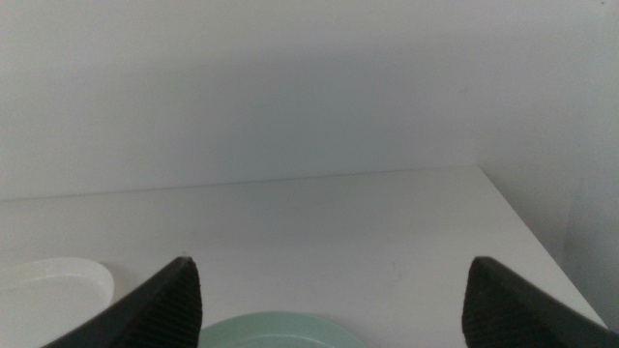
[request] how far up or down should you move the gripper, in its own frame, to line up on the green bowl at <276, 332>? Tell me briefly.
[reply] Estimate: 6.7 inches down.
[request] What is the current distance between the fingertips and the white bowl at <48, 284>? Tell me briefly.
[reply] Distance is 17.5 inches.
[request] How much does the wrist need to advance for the fingertips to be even with the green bowl at <276, 332>? Tell me briefly.
[reply] It's 7.5 inches.
